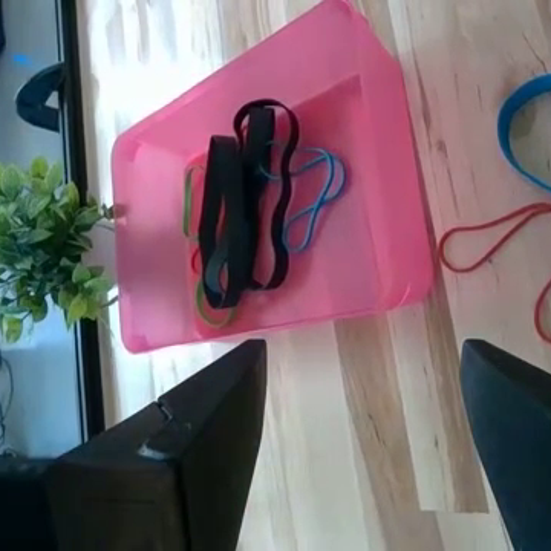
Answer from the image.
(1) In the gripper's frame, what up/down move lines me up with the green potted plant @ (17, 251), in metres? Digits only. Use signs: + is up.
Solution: -0.059
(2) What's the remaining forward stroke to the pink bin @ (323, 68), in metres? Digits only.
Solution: 0.275
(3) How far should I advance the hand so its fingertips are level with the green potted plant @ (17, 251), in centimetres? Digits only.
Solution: 28.4
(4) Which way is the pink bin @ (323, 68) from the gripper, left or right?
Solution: left
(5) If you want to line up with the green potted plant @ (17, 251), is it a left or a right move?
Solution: left
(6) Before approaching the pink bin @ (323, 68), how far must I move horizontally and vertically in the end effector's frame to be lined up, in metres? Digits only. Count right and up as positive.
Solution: -0.015, 0.076
